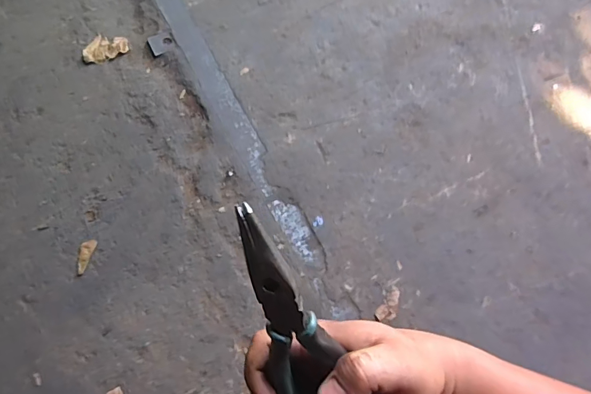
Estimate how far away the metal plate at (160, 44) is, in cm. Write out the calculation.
Edges: (148, 50), (172, 38)
True size ≈ 5.5 cm
Apparent size = √((172 − 148)² + (50 − 38)²) = 27 px
Focal length ≈ 430 px
Distance = focal length × true size / apparent size = 430 × 5.5 / 27 = 87.6 cm
